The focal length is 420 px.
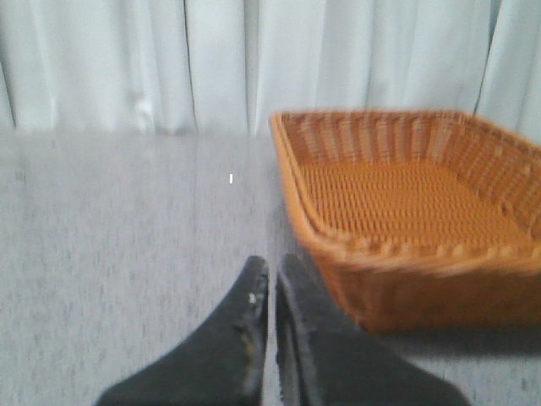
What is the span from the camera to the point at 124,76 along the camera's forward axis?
0.619m

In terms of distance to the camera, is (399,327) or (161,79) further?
(161,79)

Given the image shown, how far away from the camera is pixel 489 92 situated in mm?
626

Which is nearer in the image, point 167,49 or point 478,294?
point 478,294

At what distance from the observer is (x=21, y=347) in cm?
22.5

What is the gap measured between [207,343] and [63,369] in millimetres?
184

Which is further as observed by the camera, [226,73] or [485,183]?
[226,73]

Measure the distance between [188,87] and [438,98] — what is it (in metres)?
0.369

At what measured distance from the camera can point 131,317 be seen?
0.819 feet

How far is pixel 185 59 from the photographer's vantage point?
23.67 inches

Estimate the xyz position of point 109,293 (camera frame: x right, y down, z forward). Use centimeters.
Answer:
(-10.4, 7.0, 27.1)

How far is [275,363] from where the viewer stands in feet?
0.730

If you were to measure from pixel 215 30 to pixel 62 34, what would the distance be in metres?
0.219

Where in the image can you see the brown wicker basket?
(406, 245)

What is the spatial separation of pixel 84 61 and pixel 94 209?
31.7 centimetres

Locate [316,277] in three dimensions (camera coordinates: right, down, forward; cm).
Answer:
(3.2, 6.5, 29.4)

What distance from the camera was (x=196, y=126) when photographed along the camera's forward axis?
2.132 ft

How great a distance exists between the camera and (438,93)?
2.021 feet
